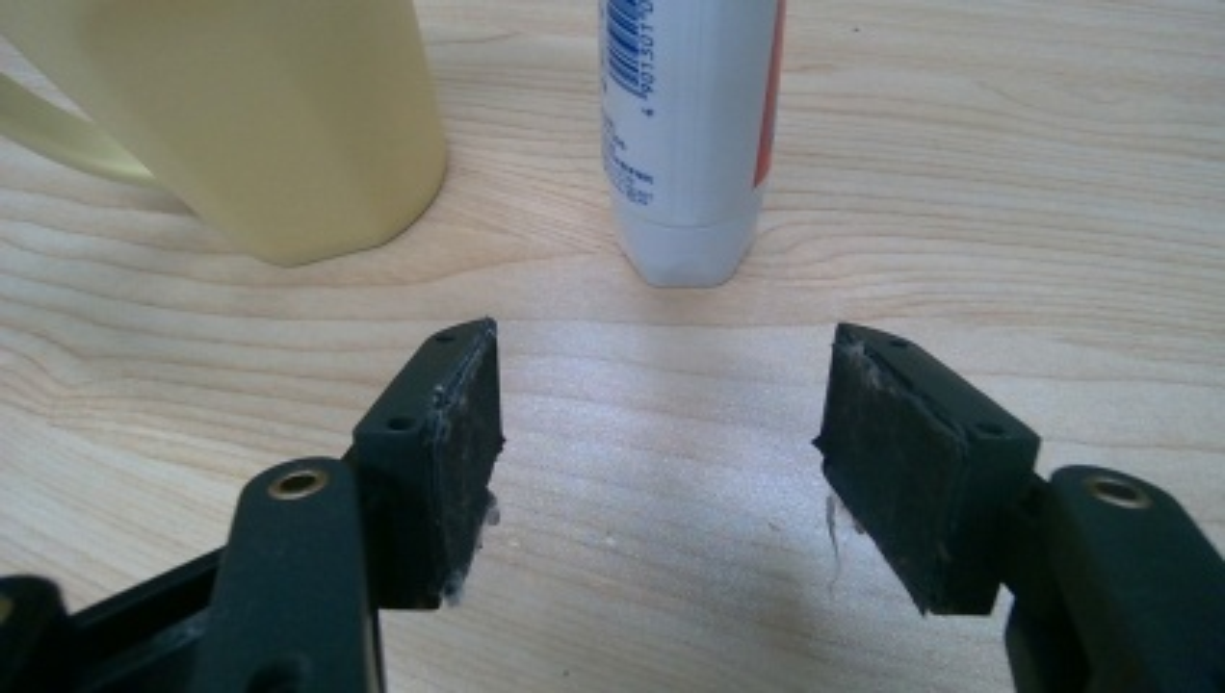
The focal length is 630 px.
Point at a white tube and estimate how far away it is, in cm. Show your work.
Pixel: (691, 131)
Edges: (602, 144), (772, 144)
Size in pixels = 772 - 602 = 170 px
Real size ≈ 3.5 cm
Depth = focal length × real size / size in pixels = 630 × 3.5 / 170 = 13.0 cm
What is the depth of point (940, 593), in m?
0.076
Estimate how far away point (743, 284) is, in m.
0.162
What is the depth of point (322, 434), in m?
0.150
